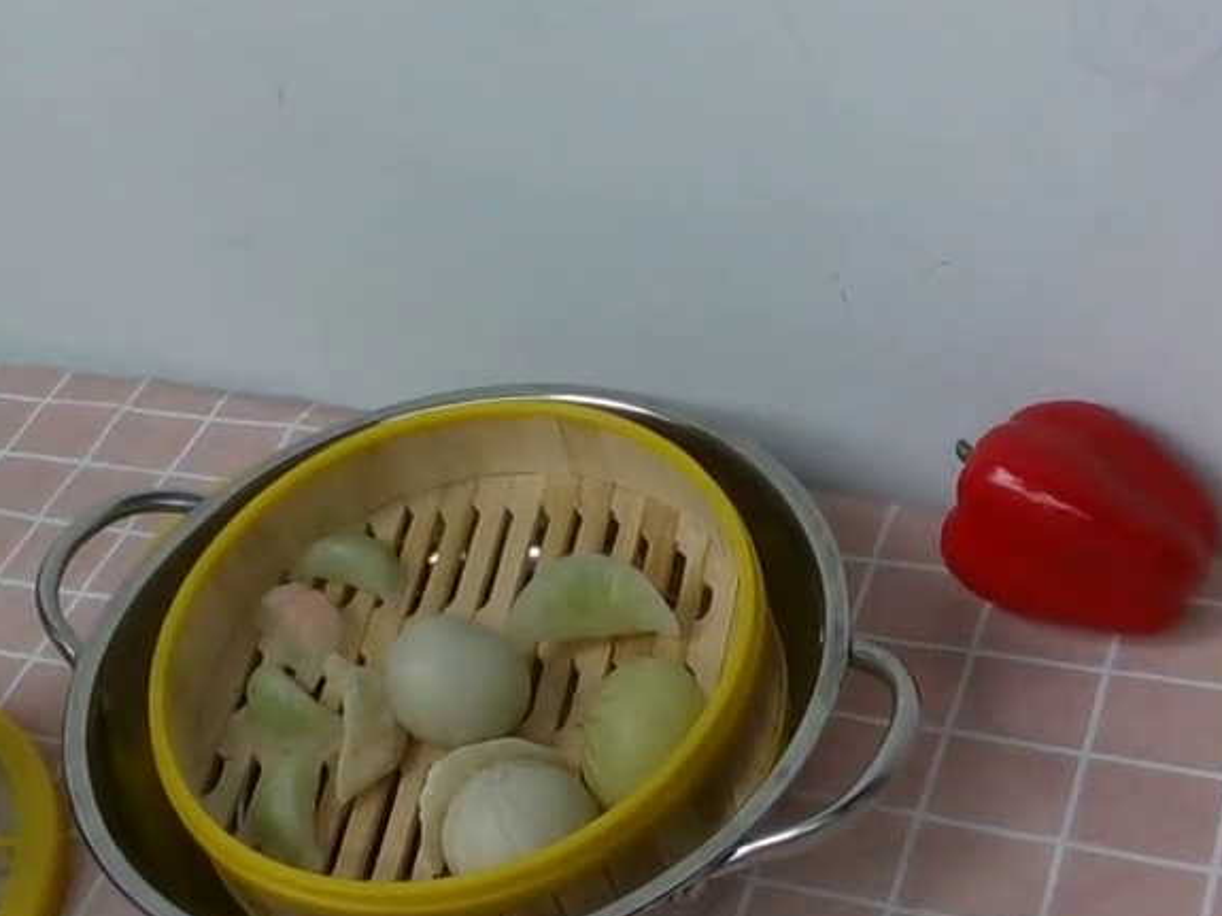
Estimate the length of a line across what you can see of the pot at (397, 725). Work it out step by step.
Actual size: about 27.3 cm
Edge pixels: (81, 831), (845, 576)
Size in the image = sqrt((845 - 81)^2 + (831 - 576)^2) = 805 px
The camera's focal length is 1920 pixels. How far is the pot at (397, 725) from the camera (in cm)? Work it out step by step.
Distance = focal length * actual size / size in the image = 1920 * 27.3 / 805 = 65.1 cm
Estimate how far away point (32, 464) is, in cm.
92.6
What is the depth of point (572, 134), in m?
0.730
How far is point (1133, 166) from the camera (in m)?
0.637
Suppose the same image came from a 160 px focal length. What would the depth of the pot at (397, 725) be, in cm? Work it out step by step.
Distance = focal length * actual size / size in the image = 160 * 27.3 / 805 = 5.4 cm
